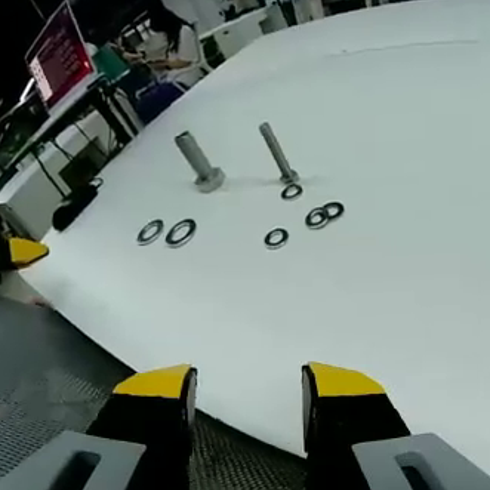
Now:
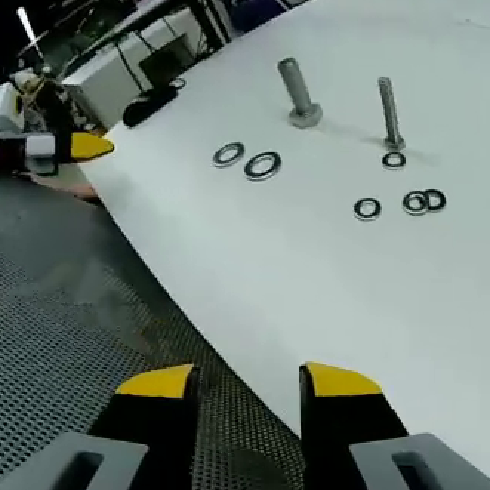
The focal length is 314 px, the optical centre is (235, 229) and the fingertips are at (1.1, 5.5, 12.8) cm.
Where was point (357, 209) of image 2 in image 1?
[268, 241]
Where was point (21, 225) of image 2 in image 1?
out of view
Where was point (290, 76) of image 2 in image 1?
[187, 147]
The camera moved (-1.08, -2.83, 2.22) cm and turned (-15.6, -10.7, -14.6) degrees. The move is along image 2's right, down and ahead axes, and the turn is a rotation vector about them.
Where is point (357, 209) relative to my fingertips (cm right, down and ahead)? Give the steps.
Match in image 1: (268, 241)
Lens distortion: small
With the camera's turn undone = (268, 241) rotated by (15.6, 10.7, 14.6) degrees = (337, 170)
Shift in y = 170 − 209 = -39 px
Pixels from centre = 170 − 229 = -59 px
Depth = (focal length × move down − pixels from centre × move ahead) ÷ shift = (314 × (-2.83) − (-59) × 2.22) ÷ (-39) = (-888.62 − (-130.98)) ÷ (-39) = -757.64 ÷ (-39) = 19.4 cm
Right of the camera ≈ 8.0 cm
Down from the camera ≈ -1.3 cm
From the fingertips = (right, down, depth) − fingertips = (8.0, -1.3, 19.4) − (1.1, 5.5, 12.8) = (6.9, -6.8, 6.6) cm
Between the fingers? no
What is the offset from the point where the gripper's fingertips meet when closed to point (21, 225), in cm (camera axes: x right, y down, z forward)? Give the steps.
Match in image 1: out of view, so can't triangulate
Depth ≈ 24.0 cm
Right of the camera ≈ -19.6 cm
Down from the camera ≈ -0.4 cm
From the fingertips = (right, down, depth) − fingertips = (-19.6, -0.4, 24.0) − (1.1, 5.5, 12.8) = (-20.7, -5.9, 11.2) cm
Between the fingers? no
